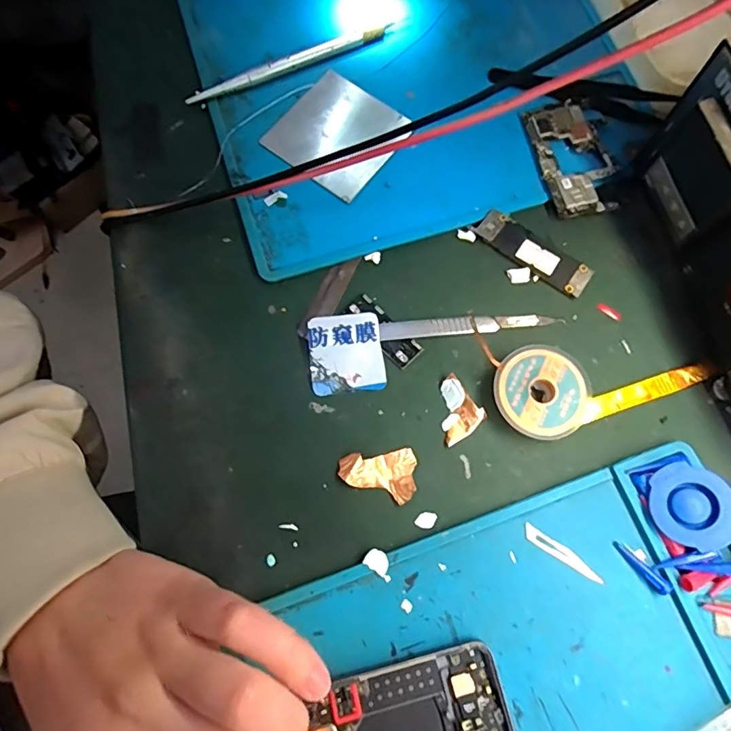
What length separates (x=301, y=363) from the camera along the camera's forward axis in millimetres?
255

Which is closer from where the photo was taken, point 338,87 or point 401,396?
point 401,396

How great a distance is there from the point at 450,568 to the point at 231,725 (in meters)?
0.107

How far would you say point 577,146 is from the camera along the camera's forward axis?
0.286 meters

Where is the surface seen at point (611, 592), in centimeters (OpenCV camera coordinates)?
(11.0, 10.1, 22.3)

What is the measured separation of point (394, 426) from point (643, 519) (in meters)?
0.121

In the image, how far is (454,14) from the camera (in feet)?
1.024

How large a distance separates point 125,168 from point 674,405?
32.5 cm

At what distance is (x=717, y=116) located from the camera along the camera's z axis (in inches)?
8.37

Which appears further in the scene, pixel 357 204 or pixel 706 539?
pixel 357 204

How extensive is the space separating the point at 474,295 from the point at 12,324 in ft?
0.925

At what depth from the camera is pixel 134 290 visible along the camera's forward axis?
26.5 centimetres

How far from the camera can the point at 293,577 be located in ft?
0.743

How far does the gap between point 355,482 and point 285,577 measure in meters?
0.052

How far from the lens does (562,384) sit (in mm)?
242

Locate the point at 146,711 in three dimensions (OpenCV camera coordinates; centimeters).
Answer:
(-7.4, 11.7, 16.8)

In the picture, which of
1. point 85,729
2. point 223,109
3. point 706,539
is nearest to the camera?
point 85,729

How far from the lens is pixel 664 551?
0.734 ft

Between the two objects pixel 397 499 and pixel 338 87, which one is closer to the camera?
pixel 397 499

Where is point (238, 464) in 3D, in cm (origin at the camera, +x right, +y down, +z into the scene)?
(-6.1, 4.8, 24.1)

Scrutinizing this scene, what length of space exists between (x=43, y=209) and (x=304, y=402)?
3.627ft

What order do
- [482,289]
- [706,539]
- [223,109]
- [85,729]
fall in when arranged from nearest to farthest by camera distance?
[85,729]
[706,539]
[482,289]
[223,109]

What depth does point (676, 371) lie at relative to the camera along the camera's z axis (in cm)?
25.2
